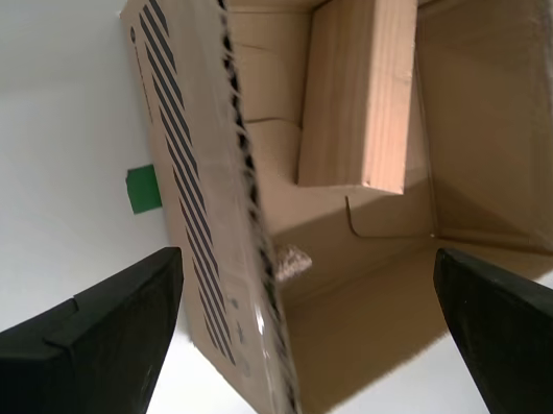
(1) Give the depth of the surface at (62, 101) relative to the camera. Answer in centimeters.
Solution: 20.5 cm
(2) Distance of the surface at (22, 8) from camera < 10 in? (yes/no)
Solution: yes
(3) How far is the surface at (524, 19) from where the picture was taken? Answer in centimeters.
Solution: 25.7 cm
